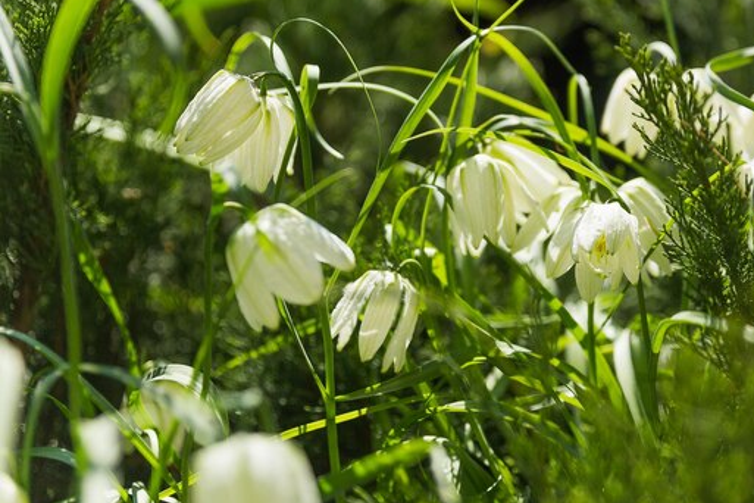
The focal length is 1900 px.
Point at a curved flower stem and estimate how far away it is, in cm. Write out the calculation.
Pixel: (645, 327)
Opposite edges: (640, 275), (653, 377)
Apparent span = √((653 − 640)² + (377 − 275)²) = 103 px
Physical span ≈ 4.1 cm
Depth = focal length × physical span / apparent span = 1900 × 4.1 / 103 = 75.6 cm
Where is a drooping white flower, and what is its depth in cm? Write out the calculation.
Pixel: (281, 262)
Opposite edges: (237, 299), (325, 228)
Apparent span = √((325 − 237)² + (299 − 228)²) = 113 px
Physical span ≈ 3.8 cm
Depth = focal length × physical span / apparent span = 1900 × 3.8 / 113 = 63.9 cm
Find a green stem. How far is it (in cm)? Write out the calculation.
Pixel: (68, 305)
Opposite edges: (53, 152), (80, 475)
Apparent span = √((80 − 53)² + (475 − 152)²) = 324 px
Physical span ≈ 10.2 cm
Depth = focal length × physical span / apparent span = 1900 × 10.2 / 324 = 59.8 cm
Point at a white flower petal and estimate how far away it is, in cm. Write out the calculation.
Pixel: (403, 330)
Opposite edges: (393, 369), (413, 287)
Apparent span = √((413 − 393)² + (369 − 287)²) = 84 px
Physical span ≈ 3.3 cm
Depth = focal length × physical span / apparent span = 1900 × 3.3 / 84 = 74.6 cm
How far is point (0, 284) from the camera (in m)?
0.87
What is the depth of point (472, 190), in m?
0.78
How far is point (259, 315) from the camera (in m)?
0.66
